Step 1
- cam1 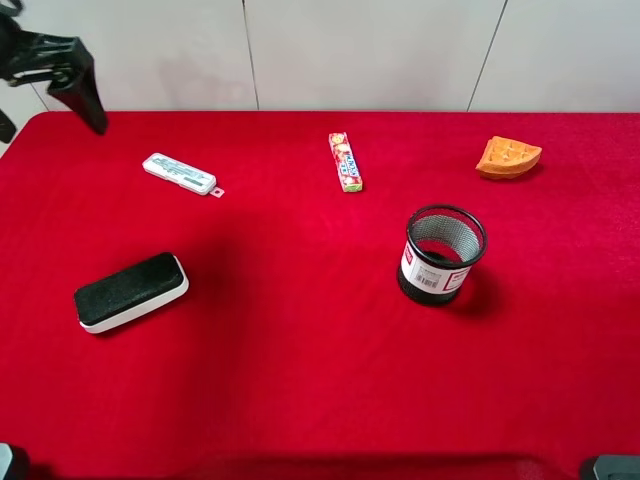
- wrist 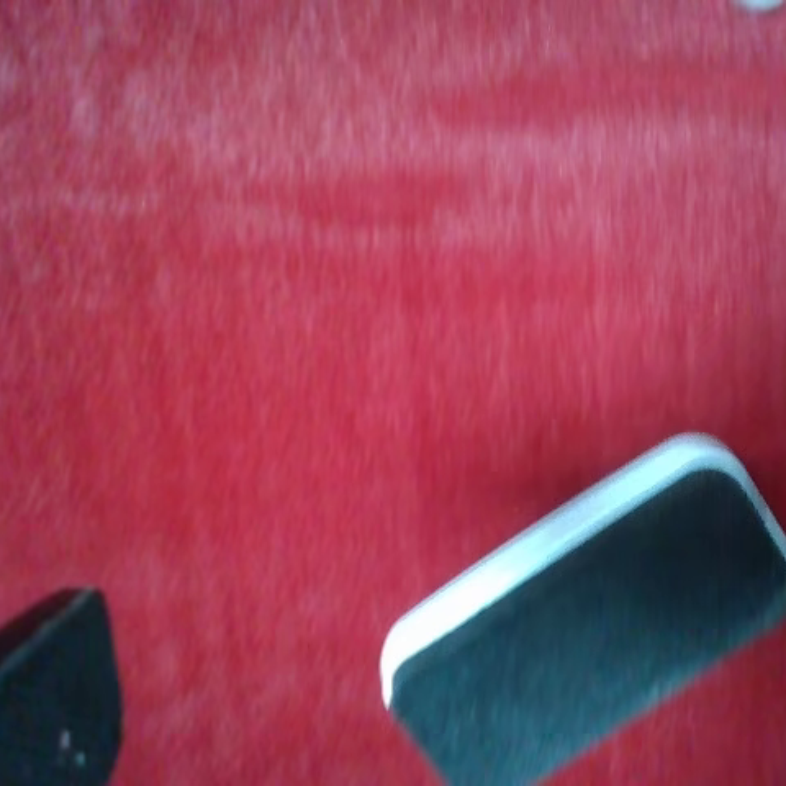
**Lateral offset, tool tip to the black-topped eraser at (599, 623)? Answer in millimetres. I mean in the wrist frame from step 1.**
About 29 mm right.

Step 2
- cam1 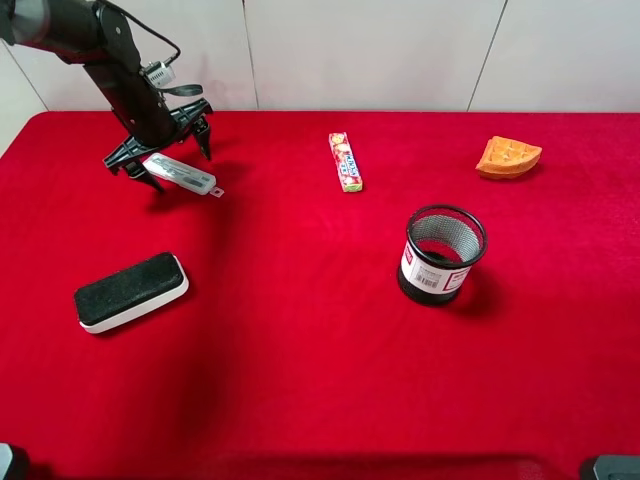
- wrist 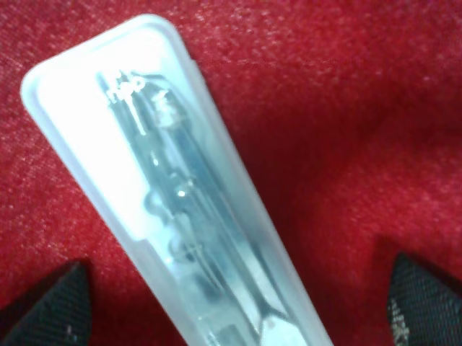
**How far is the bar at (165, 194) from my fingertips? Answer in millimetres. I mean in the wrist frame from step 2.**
Around 37 mm, I'd say.

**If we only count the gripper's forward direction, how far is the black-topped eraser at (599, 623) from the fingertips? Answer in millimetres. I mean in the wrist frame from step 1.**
142 mm.

